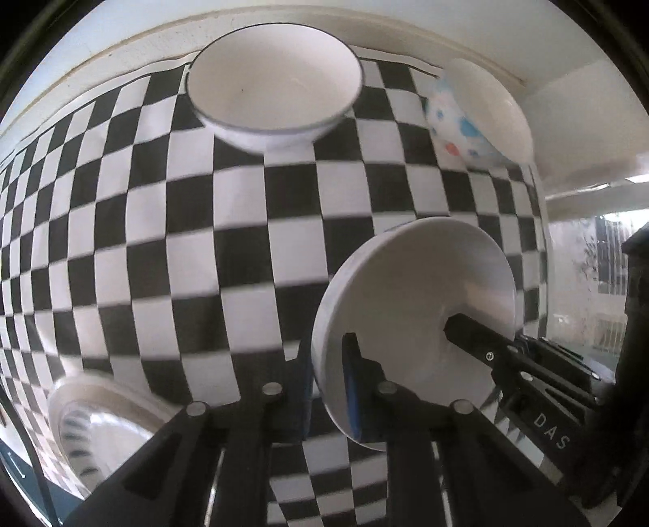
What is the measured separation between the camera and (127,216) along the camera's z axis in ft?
0.548

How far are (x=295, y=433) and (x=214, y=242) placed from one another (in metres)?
0.166

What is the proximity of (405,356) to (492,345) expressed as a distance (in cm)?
6.2

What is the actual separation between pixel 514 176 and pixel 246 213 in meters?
0.360

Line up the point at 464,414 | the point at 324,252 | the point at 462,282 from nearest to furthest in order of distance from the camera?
the point at 464,414, the point at 462,282, the point at 324,252

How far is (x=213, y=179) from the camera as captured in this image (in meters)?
0.185

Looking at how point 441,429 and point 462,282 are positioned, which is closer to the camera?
point 441,429

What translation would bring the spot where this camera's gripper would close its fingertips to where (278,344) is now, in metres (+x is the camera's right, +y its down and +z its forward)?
(-0.041, 0.023, 0.069)

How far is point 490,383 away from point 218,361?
219 millimetres

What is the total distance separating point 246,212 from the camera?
7.56 inches

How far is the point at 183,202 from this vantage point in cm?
17.9

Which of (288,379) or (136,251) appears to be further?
(136,251)

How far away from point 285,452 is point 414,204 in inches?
10.98

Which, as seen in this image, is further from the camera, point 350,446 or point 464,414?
point 350,446

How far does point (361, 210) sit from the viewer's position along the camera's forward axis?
0.213 metres

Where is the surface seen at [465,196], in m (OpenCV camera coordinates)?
(0.156, -0.090, 0.240)

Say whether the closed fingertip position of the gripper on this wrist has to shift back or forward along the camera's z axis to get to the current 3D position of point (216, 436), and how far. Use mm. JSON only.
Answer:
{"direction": "back", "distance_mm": 68}

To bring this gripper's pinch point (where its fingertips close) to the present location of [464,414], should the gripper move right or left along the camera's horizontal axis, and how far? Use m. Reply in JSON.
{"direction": "right", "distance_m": 0.044}

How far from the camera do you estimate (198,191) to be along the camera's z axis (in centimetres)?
18.2

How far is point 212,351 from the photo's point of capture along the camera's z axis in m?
0.187

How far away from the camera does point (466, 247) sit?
14.2 centimetres

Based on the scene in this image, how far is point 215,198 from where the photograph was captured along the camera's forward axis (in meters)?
0.186

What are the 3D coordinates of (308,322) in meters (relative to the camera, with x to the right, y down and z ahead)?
(-0.016, 0.039, 0.205)

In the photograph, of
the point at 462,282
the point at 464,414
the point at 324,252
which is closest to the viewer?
the point at 464,414

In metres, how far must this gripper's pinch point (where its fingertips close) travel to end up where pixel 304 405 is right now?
0.057

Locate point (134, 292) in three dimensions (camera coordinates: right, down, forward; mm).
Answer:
(-171, 15, 170)

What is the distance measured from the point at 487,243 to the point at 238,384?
0.723 feet
